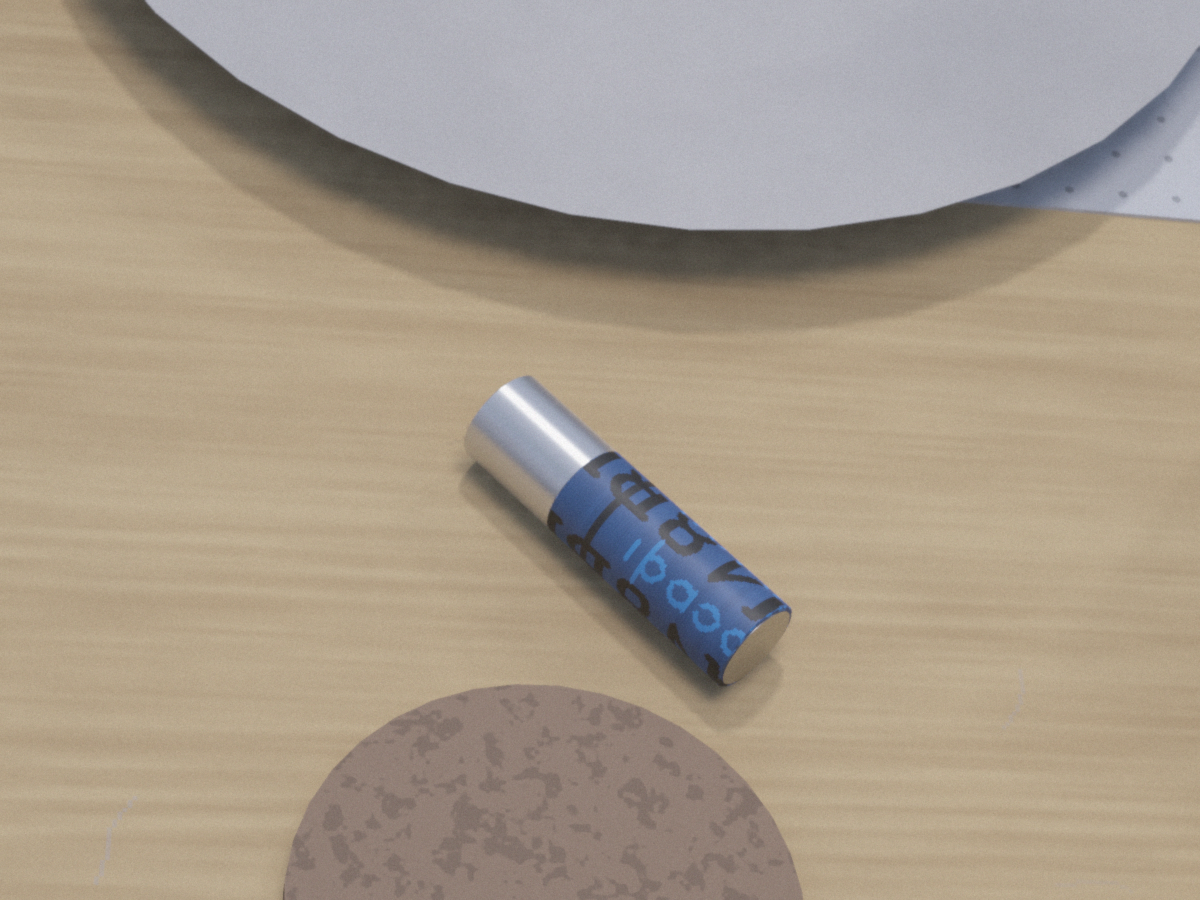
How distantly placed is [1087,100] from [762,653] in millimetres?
149

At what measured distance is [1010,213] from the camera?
1.924 ft

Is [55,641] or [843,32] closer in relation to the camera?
[55,641]

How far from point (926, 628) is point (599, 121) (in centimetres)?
12.3

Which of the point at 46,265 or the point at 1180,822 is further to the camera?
the point at 46,265

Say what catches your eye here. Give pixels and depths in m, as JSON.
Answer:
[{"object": "battery", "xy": [627, 530], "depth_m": 0.502}]

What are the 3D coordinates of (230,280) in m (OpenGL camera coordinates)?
(-0.069, 0.032, -0.546)

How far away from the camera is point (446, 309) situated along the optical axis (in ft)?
1.802

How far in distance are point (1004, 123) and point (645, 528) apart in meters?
0.132

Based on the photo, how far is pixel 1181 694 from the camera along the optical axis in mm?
519

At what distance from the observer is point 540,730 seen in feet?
1.608

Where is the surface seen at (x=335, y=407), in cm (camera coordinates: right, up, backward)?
(-4.8, 0.8, -53.1)

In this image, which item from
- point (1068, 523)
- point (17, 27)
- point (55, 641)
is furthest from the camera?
point (17, 27)

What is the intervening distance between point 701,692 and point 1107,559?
0.279 ft

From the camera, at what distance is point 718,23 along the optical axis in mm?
601

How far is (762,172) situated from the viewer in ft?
1.842

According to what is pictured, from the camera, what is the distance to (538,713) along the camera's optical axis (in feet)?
1.615

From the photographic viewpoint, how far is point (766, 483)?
535 millimetres
